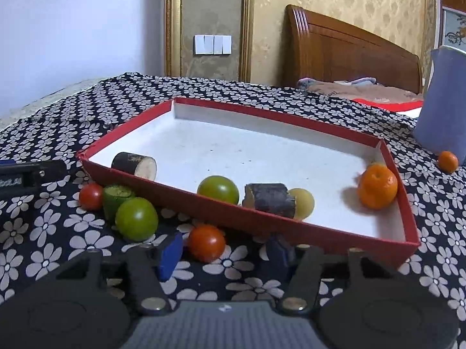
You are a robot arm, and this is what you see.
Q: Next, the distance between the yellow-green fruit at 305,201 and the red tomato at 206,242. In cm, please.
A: about 8.8 cm
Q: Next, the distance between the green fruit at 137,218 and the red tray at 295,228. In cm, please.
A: about 11.3 cm
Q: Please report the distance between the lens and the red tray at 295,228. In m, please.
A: about 0.157 m
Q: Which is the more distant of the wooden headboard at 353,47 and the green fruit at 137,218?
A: the wooden headboard
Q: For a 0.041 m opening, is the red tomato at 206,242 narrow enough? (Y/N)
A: Y
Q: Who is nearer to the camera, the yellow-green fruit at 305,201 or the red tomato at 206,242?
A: the red tomato
